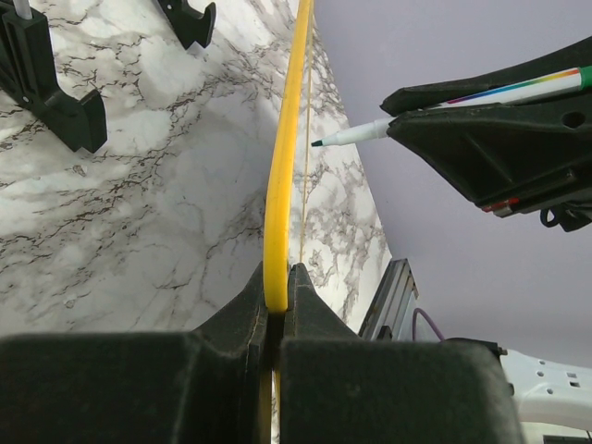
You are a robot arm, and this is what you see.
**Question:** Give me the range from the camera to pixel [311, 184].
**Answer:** 17.2 inches

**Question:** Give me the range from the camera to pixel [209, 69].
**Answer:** 12.1 inches

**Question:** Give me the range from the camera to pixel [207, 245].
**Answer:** 10.3 inches

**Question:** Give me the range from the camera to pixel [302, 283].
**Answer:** 4.6 inches

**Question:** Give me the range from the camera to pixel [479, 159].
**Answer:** 7.2 inches

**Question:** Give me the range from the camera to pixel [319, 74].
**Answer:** 21.5 inches

